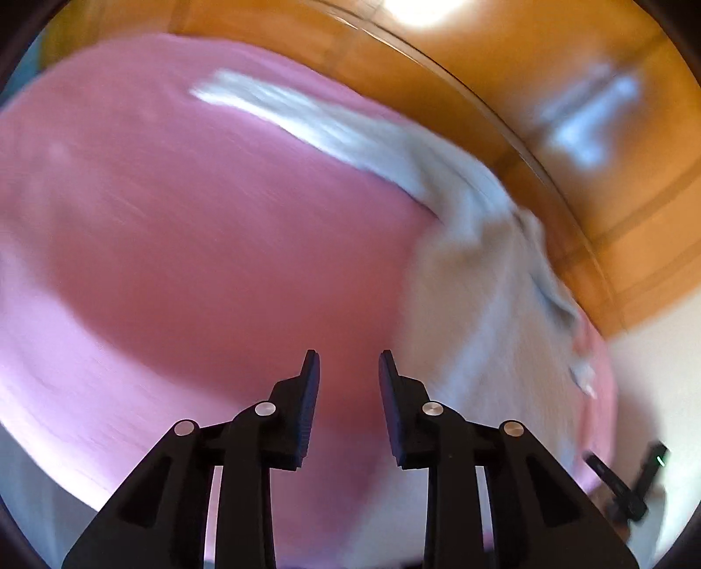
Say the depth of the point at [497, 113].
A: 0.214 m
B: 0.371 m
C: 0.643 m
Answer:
B
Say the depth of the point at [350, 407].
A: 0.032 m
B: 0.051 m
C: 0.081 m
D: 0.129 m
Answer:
D
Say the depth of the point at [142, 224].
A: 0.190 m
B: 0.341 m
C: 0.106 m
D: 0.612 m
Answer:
C
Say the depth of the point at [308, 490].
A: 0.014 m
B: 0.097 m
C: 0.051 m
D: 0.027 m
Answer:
B
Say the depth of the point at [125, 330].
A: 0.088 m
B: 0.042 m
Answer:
A
